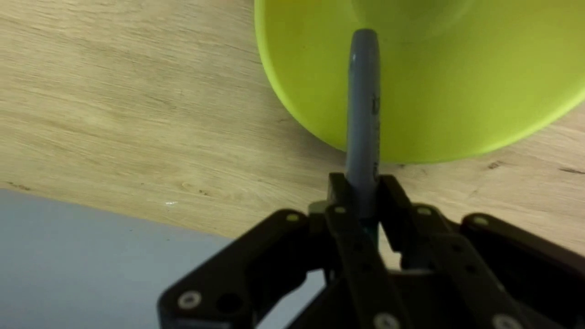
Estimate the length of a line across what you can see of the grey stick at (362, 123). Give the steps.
Physical size ≈ 1.4 cm
Opposite edges: (347, 123), (379, 124)
Size in the image = √((379 − 347)² + (124 − 123)²) = 32 px
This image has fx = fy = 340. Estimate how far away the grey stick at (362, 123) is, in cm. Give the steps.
Distance from the camera = focal length × physical size ÷ size in the image = 340 × 1.4 ÷ 32 = 14.9 cm
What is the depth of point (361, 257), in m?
0.09
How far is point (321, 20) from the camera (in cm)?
20.9
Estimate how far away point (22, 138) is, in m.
0.36
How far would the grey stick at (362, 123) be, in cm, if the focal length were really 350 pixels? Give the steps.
Distance from the camera = focal length × physical size ÷ size in the image = 350 × 1.4 ÷ 32 = 15.3 cm
